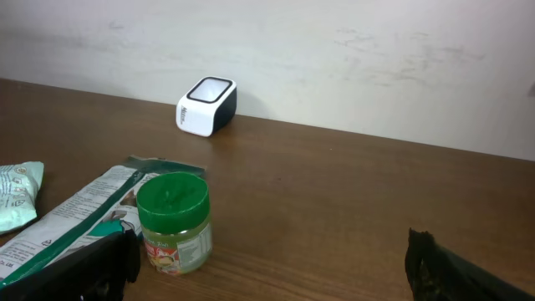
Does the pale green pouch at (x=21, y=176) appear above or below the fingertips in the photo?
Above
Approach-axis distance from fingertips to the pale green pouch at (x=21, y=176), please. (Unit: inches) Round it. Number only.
8
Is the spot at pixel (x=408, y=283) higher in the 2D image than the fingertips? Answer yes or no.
No
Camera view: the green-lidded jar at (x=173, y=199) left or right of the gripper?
left
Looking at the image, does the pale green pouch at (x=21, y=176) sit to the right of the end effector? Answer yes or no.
No
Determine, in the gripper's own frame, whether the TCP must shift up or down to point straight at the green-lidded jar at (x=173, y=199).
down
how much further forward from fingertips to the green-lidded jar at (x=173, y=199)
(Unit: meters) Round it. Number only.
0.13
